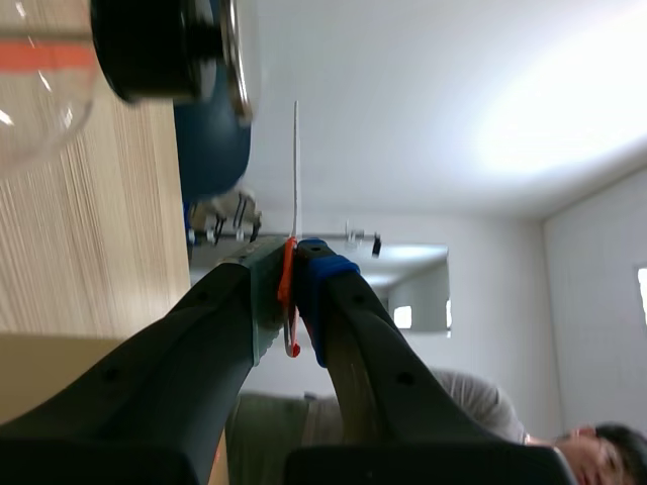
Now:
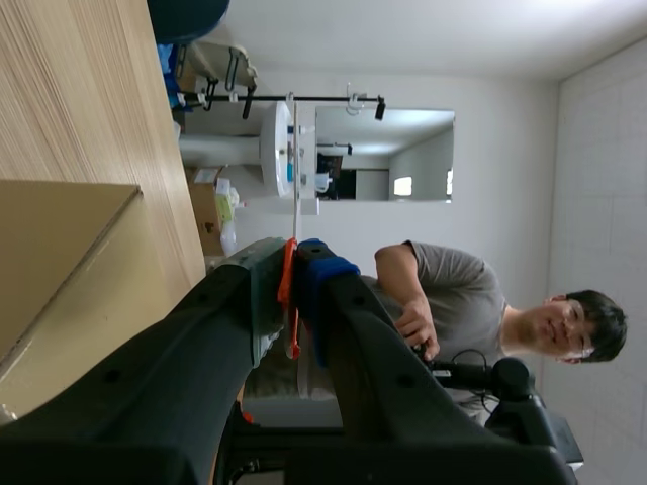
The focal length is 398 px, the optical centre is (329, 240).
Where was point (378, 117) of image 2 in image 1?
[375, 252]
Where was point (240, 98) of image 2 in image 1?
[245, 236]
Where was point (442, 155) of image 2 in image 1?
[438, 287]
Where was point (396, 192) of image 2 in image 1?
[396, 324]
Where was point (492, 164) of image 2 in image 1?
[489, 295]
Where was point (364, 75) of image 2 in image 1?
[361, 214]
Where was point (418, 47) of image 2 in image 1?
[409, 192]
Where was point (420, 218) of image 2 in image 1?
[421, 351]
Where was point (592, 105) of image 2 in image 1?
[576, 240]
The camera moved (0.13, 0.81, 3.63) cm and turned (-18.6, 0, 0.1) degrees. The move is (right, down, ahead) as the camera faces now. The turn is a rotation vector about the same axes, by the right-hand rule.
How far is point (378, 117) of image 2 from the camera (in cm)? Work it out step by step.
Same point in image 1: (375, 252)
Lens distortion: small
With the camera's turn undone = (375, 252) rotated by (18.6, 0, -0.1) degrees = (377, 119)
Shift in y = 119 − 117 = 2 px, too small to triangulate
Depth ≈ 177.2 cm
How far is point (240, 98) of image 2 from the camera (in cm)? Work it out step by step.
Same point in image 1: (245, 236)
Lens distortion: small
With the camera's turn undone = (245, 236) rotated by (18.6, 0, -0.1) degrees = (240, 102)
Shift in y = 102 − 98 = 4 px, too small to triangulate
Depth ≈ 170.6 cm
